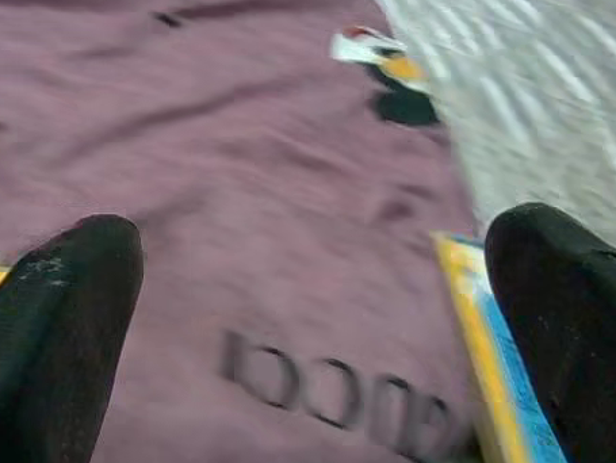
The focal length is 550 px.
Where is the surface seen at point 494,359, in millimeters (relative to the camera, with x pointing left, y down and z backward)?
(-70, 48, -212)

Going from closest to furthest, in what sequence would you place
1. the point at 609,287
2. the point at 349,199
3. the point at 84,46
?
1. the point at 609,287
2. the point at 349,199
3. the point at 84,46

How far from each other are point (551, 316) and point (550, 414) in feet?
0.050

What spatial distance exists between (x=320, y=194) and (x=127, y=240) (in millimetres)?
183

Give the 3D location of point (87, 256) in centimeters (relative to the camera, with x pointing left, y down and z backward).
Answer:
(3.1, 0.4, -7.7)

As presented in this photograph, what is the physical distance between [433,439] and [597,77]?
39.7 centimetres

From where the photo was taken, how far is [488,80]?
44.0 cm

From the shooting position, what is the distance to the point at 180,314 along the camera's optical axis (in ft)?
0.599

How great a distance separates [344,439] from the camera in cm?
17.5

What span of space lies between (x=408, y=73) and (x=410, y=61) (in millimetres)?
21

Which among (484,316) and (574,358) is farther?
(484,316)

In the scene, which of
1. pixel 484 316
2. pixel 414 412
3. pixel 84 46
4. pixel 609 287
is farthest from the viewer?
pixel 84 46

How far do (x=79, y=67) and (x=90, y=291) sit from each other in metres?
0.301

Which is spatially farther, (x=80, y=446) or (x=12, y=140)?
(x=12, y=140)

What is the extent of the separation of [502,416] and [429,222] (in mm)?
106

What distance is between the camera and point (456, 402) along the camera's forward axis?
199mm

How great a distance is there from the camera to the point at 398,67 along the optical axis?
0.394m

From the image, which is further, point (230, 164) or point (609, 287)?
point (230, 164)

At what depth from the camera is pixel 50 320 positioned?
63 millimetres

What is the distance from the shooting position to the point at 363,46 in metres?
0.405

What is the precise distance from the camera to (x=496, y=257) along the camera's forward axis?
0.331 feet

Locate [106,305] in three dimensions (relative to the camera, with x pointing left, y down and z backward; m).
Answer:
(0.031, 0.011, -0.083)

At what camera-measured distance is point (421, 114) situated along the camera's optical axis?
35.6 cm
